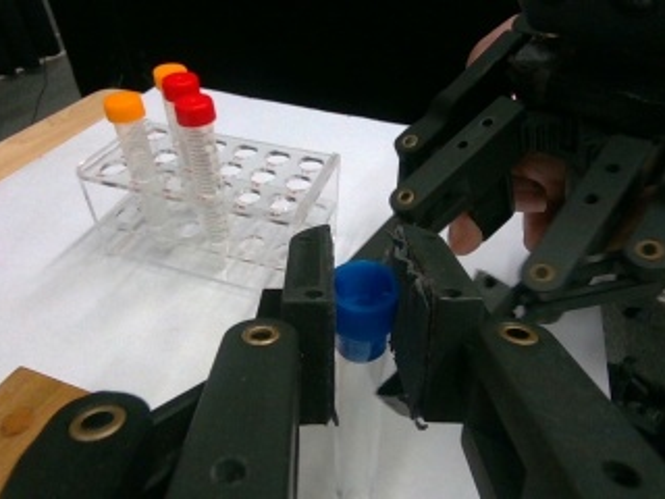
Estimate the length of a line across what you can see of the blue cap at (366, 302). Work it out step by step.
Real size: about 2.3 cm
Endpoints: (366, 260), (366, 362)
Apparent size = 362 - 260 = 102 px
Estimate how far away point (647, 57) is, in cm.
12.1
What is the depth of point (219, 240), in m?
0.296
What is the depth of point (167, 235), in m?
0.313
